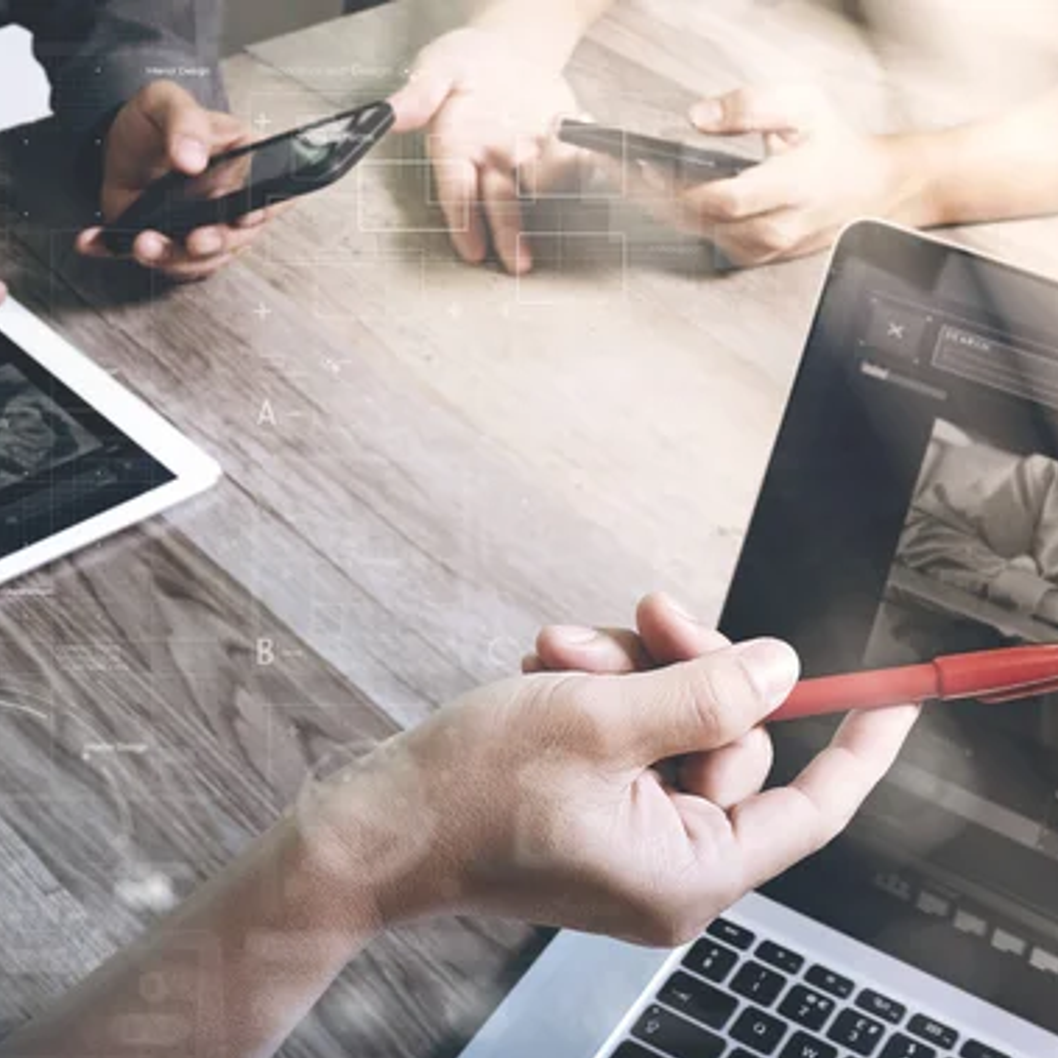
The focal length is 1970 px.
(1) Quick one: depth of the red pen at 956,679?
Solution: 53.7 centimeters.
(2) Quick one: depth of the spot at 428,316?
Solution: 71.5 centimeters.
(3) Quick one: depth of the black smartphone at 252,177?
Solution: 74.4 centimeters.
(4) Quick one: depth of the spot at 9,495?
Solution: 65.4 centimeters.
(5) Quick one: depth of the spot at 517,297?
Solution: 72.0 centimeters.
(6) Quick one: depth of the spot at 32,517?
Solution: 65.2 centimeters.
